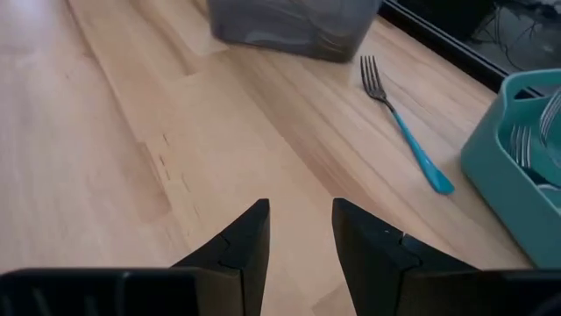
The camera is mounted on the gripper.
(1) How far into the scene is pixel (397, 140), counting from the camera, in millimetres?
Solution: 273 mm.
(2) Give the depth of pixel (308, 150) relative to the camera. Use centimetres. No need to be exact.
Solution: 25 cm.
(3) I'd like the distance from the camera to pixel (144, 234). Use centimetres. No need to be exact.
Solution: 19 cm.
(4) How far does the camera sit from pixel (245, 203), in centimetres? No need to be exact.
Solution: 21 cm.
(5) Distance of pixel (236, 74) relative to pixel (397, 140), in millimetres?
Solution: 178 mm.
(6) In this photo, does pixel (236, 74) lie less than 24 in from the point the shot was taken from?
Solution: Yes.
